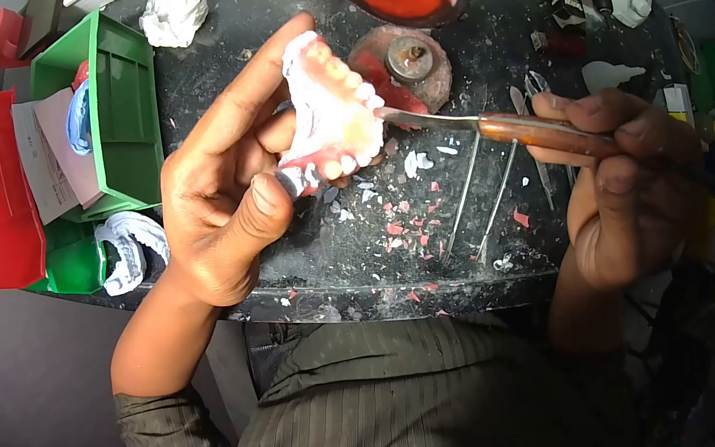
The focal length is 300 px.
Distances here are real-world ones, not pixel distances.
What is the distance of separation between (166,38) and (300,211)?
20.4 cm

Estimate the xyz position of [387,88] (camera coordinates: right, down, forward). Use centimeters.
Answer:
(2.1, -8.5, 17.8)

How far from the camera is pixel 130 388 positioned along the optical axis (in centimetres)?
21.0

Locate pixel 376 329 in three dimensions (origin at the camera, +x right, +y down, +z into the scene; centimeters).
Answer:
(2.2, 11.3, 30.8)

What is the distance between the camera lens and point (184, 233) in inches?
4.96

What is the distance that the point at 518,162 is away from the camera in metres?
0.252

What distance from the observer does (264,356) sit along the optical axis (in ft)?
1.270

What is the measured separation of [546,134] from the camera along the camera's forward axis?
0.095m

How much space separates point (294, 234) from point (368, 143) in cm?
13.8

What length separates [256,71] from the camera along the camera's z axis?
106 millimetres

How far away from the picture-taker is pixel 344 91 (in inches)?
4.85

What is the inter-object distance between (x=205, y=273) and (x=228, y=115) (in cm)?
7.1

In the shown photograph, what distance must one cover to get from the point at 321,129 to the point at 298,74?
0.093 ft

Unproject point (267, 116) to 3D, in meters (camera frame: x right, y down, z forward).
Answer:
(-0.047, -0.058, 0.150)

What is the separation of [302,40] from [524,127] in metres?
0.092

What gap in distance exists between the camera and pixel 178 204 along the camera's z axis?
0.120 m

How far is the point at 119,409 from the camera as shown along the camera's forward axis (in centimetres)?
19.9
